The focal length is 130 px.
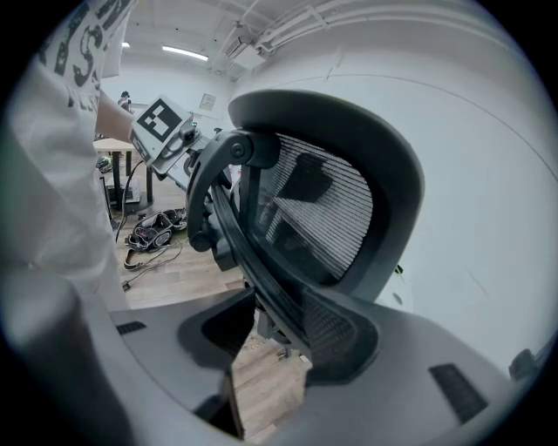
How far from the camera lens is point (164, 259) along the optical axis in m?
0.86

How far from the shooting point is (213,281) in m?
0.94

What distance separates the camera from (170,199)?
1.56 m

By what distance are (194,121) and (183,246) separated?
15.503 ft

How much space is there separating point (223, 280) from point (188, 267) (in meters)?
0.31

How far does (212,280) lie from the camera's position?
37.38 inches

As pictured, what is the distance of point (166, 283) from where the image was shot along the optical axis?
2.376 feet

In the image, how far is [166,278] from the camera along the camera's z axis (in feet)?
2.48

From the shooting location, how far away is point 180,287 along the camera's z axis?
76.0cm

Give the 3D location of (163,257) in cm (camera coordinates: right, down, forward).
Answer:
(-99.2, 30.4, 87.0)

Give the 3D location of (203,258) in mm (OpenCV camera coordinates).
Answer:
(-705, 337, 1078)

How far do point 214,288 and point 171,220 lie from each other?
0.80 m

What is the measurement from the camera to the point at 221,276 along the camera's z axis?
39.85 inches

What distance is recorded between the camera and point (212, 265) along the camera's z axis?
106.4cm

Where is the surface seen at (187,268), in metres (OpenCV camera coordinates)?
(-0.763, 0.389, 0.914)

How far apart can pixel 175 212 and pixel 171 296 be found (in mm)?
871
